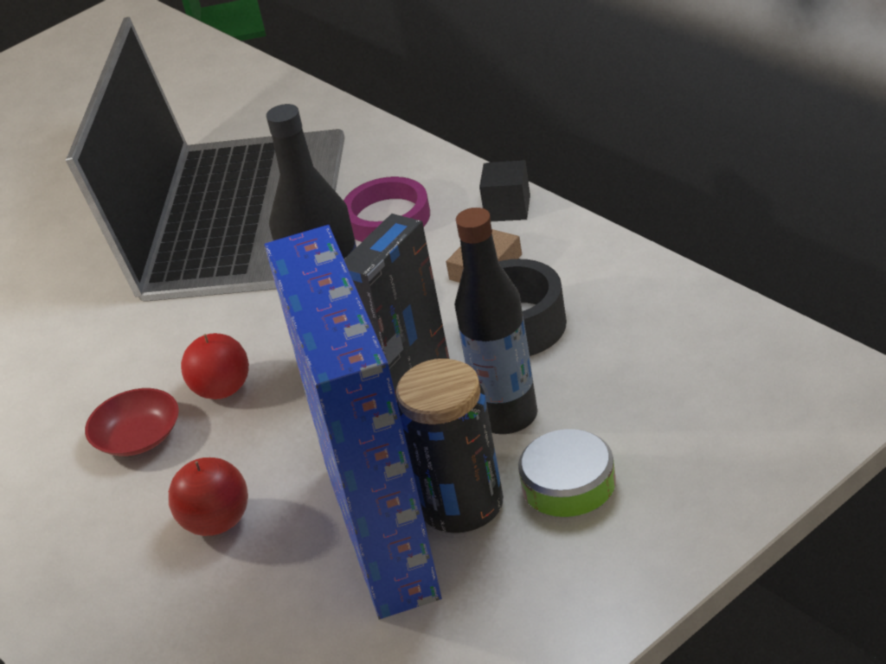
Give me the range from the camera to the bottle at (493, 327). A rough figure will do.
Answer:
About 1.5m
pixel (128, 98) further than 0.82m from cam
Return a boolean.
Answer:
True
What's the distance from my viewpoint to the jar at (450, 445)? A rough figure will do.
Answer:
About 1.4m
